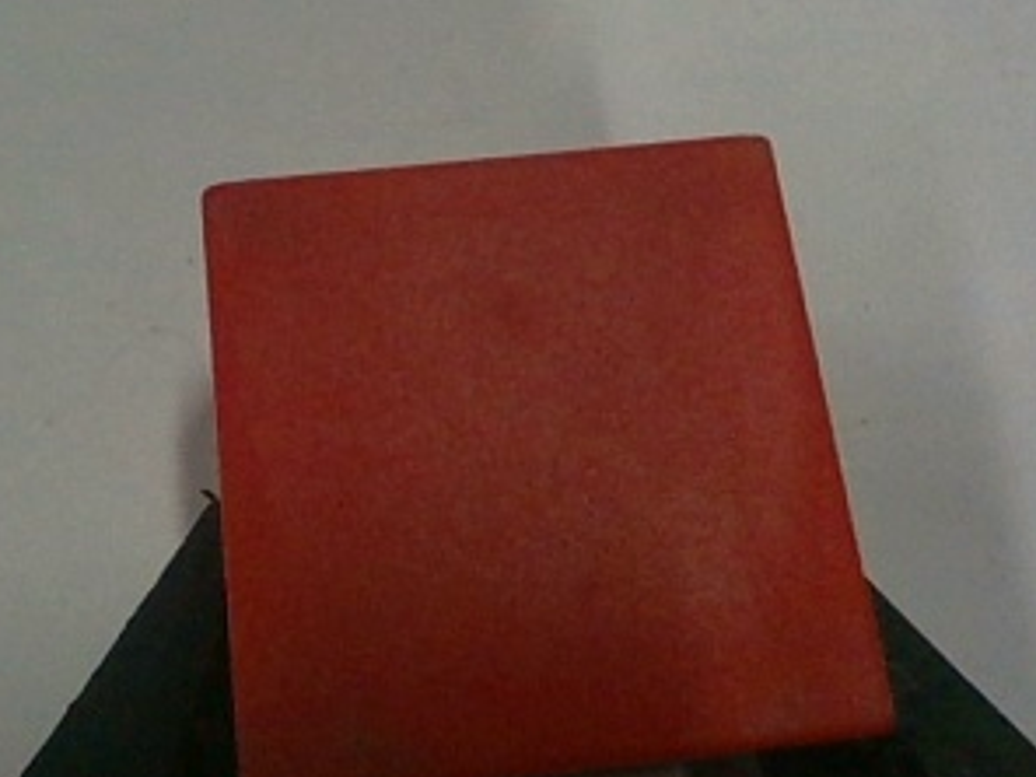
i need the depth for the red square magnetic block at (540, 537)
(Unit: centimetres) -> 7.6 centimetres
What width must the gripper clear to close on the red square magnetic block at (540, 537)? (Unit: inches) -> 1.3 inches
